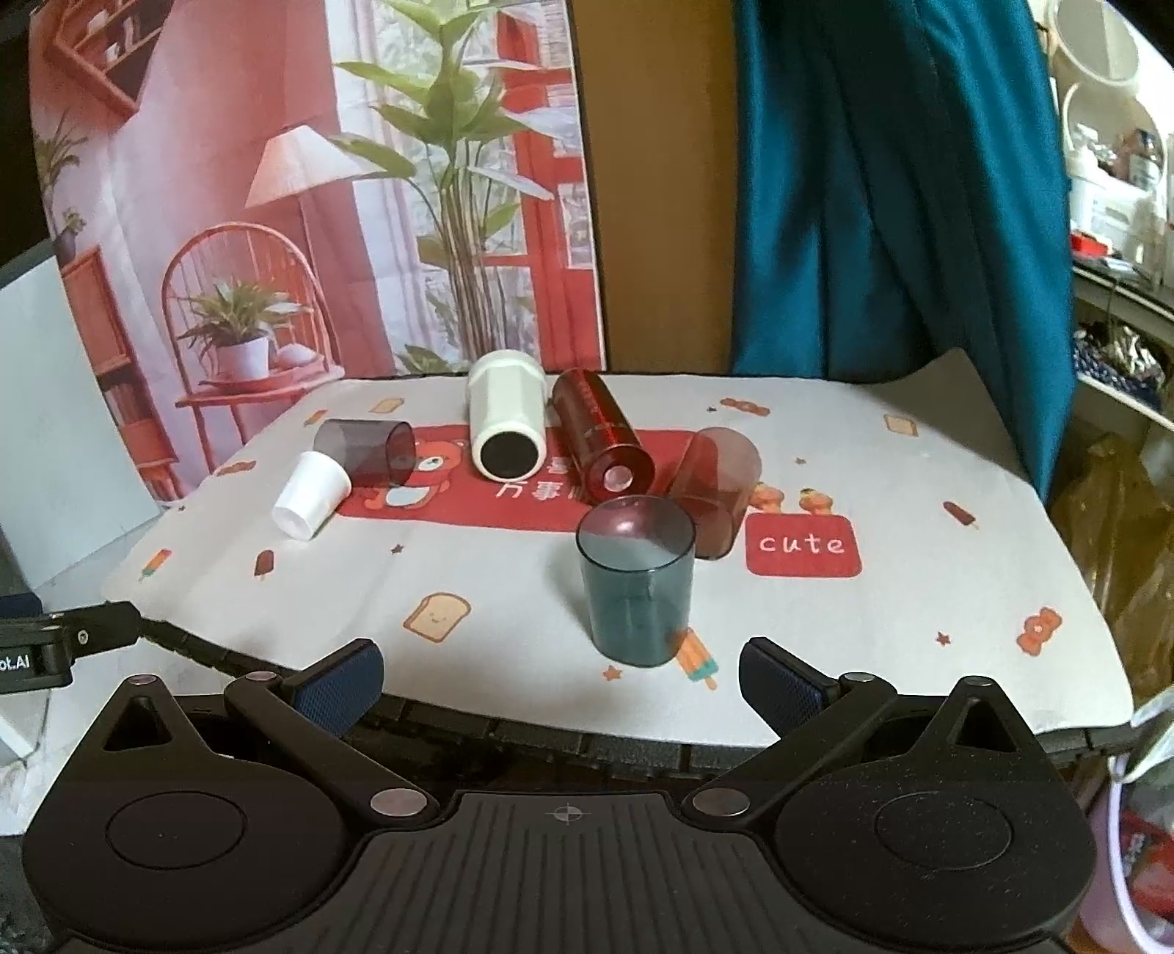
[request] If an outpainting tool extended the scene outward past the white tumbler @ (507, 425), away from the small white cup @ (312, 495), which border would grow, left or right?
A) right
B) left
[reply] A)
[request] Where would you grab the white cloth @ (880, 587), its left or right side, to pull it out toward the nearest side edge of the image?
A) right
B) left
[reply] A)
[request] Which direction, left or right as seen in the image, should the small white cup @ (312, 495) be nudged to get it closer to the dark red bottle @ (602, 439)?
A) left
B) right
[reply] B)
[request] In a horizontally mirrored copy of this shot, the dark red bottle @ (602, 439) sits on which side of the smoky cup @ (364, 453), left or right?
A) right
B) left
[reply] B)
